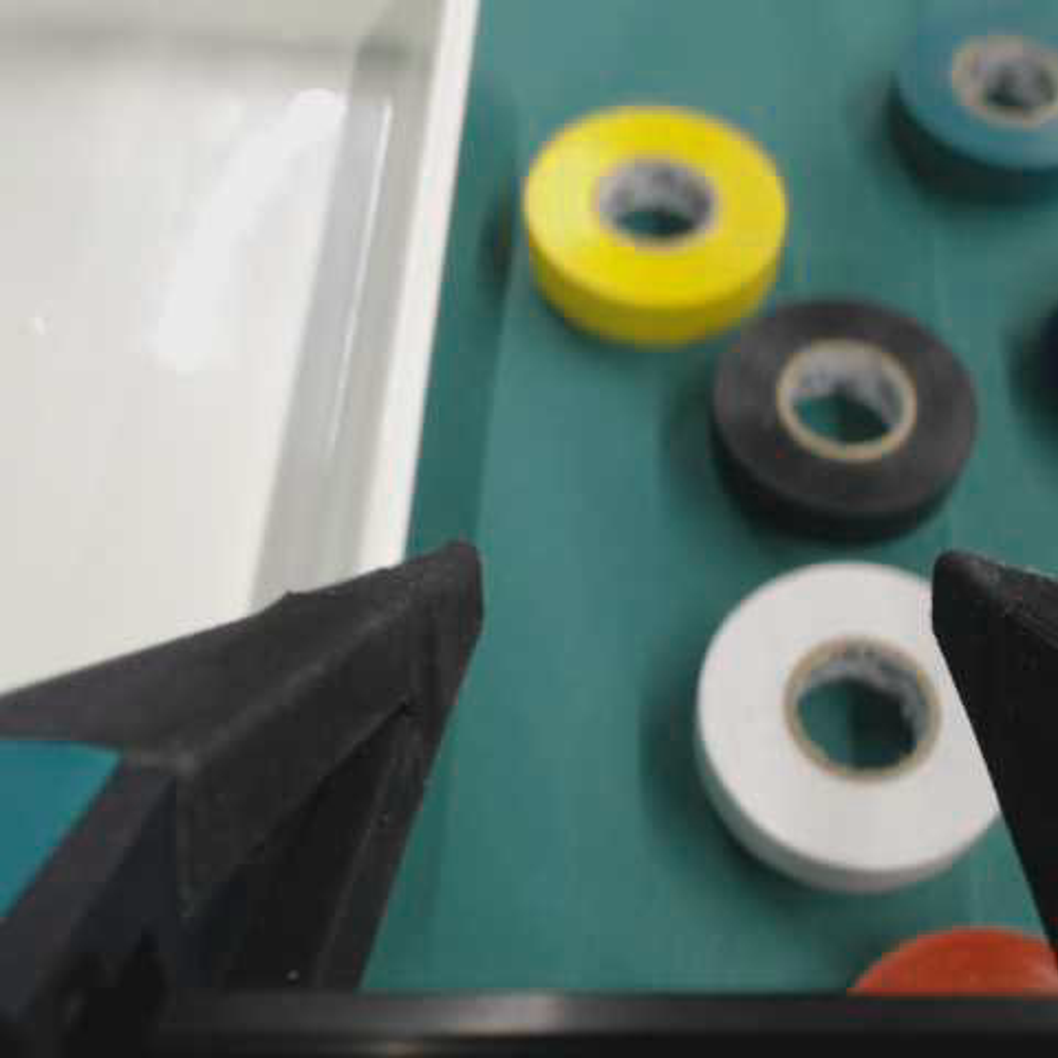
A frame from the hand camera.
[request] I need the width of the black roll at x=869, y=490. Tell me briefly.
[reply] 7.0 centimetres, roughly.
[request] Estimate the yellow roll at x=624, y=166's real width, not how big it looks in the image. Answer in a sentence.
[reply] It's about 7.3 centimetres across.
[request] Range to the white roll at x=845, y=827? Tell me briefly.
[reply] Approximately 31.1 centimetres.
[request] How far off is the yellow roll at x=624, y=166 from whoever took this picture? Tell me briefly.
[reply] Around 40.8 centimetres.
